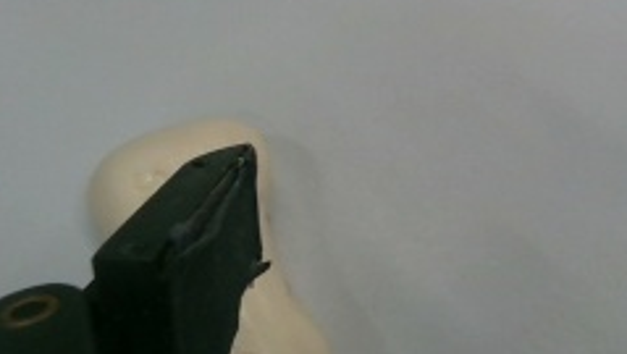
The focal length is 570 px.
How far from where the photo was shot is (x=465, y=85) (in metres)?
0.198

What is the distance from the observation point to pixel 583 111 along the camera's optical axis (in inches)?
7.50

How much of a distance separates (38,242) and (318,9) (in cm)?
12.2

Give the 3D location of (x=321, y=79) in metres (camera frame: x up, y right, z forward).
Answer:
(0.035, 0.003, 0.203)

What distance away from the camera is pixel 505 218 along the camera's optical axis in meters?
0.178

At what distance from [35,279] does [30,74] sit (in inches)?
2.90

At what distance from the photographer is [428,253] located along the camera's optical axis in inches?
6.95

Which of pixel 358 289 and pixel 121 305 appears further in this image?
pixel 358 289

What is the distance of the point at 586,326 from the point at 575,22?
11.5cm

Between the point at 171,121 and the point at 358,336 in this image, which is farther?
the point at 171,121

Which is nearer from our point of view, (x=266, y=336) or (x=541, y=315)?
(x=266, y=336)

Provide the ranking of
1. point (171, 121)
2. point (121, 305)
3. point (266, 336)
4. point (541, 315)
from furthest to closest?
point (171, 121), point (541, 315), point (266, 336), point (121, 305)

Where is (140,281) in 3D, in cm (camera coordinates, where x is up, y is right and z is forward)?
(-1.2, -1.9, 7.0)

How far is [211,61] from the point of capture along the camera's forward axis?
0.689 ft

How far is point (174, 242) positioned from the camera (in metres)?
0.073

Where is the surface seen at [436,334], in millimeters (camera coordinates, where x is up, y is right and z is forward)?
(-47, 37, 167)

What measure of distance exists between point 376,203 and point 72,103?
4.31 inches

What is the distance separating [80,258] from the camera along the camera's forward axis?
18.7cm

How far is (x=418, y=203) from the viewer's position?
18.3 cm

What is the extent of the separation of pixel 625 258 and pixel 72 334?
6.39 inches

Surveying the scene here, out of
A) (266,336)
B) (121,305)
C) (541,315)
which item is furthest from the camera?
(541,315)

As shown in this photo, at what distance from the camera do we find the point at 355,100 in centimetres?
19.9

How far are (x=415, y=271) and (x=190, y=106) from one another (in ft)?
0.312
